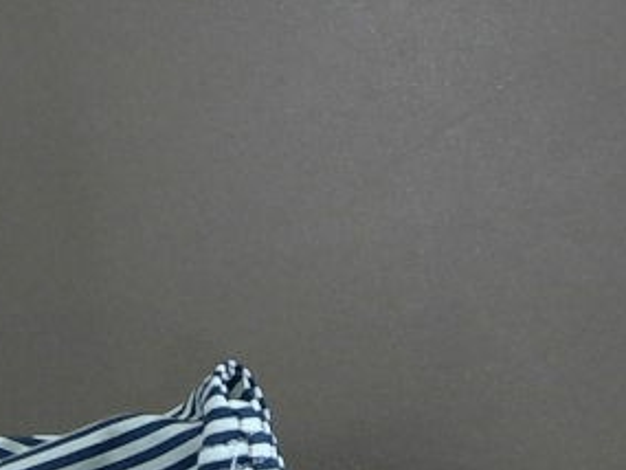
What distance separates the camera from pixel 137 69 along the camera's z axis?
33.9 centimetres

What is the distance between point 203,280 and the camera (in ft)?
1.022

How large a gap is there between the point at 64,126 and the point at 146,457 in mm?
119

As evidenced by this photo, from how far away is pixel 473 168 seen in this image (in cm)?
32.1

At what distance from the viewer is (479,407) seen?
0.969ft

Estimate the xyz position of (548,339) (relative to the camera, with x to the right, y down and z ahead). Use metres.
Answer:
(0.067, 0.030, 0.302)

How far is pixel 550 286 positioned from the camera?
307mm

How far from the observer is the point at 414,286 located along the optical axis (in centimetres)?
30.8

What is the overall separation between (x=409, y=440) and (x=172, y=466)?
0.068 meters

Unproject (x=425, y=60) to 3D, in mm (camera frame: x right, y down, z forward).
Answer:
(36, -57, 335)

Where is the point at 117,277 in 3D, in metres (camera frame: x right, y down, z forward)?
(-0.061, 0.013, 0.312)

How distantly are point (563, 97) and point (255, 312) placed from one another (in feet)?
0.390

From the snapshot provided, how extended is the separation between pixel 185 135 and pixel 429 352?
0.341 feet

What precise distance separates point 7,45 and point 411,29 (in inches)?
5.48

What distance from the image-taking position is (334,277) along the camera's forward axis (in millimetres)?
310

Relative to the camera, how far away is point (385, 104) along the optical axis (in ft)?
1.084

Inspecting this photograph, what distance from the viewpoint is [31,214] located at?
0.321 metres

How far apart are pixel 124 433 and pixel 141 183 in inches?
3.37
